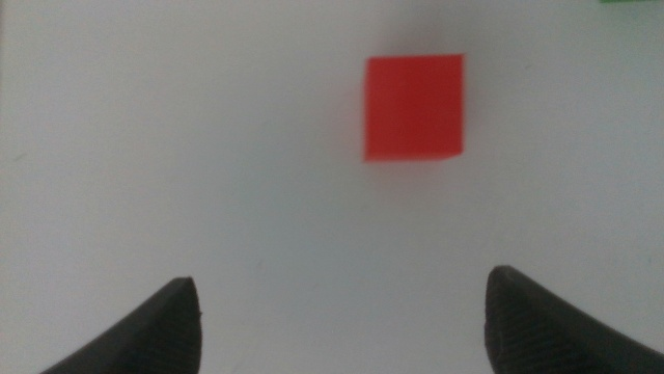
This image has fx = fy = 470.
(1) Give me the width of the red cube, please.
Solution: 4.7 centimetres
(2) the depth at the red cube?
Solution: 23.0 centimetres
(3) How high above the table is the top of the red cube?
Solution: 6.0 centimetres
